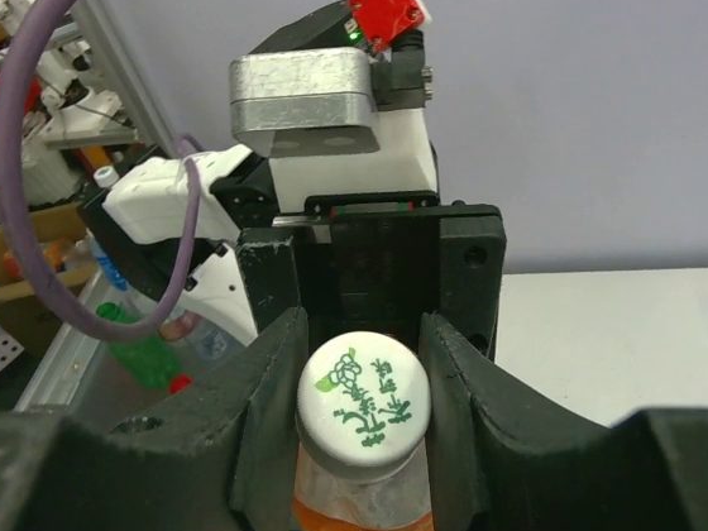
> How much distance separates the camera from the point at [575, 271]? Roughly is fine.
31 inches
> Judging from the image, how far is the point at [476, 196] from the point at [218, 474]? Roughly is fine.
27 inches
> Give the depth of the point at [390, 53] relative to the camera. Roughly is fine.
7 inches
